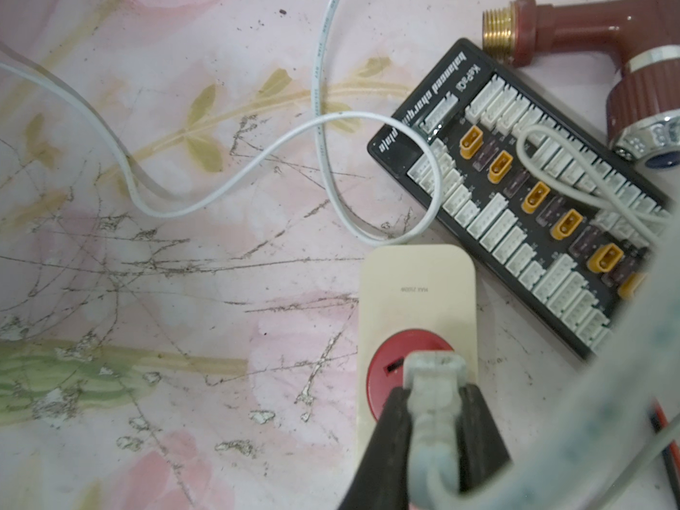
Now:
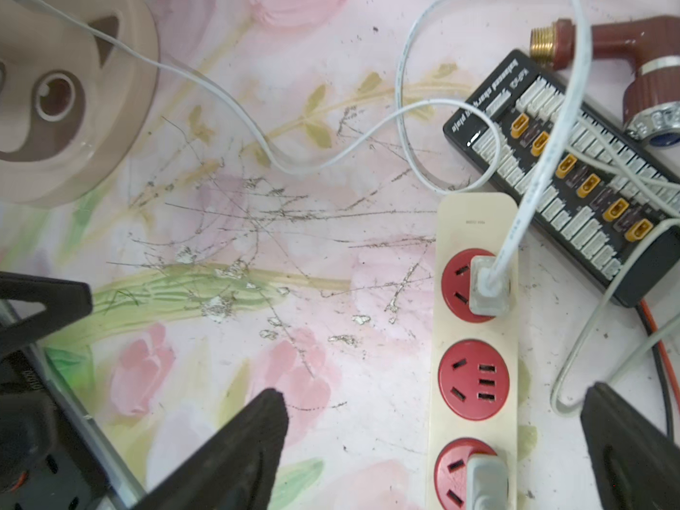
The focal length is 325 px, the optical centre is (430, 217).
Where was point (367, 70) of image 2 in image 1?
[271, 65]
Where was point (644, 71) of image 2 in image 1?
[633, 67]
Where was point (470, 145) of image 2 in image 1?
[406, 170]
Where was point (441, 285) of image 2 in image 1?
[366, 385]
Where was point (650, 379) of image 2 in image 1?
[659, 488]
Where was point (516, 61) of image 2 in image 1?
[464, 54]
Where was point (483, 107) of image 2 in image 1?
[421, 117]
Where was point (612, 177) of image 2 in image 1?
[597, 211]
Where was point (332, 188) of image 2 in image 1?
[222, 228]
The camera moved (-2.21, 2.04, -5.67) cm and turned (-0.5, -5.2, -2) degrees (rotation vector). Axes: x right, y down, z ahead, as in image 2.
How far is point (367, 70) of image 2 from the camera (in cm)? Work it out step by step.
Match in image 1: (271, 65)
Lens distortion: small, but non-square pixels can throw off triangulation
Estimated depth ≈ 24.7 cm
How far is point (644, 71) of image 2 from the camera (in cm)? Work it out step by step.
Match in image 1: (633, 67)
Lens distortion: small, but non-square pixels can throw off triangulation
Estimated depth ≈ 17.7 cm
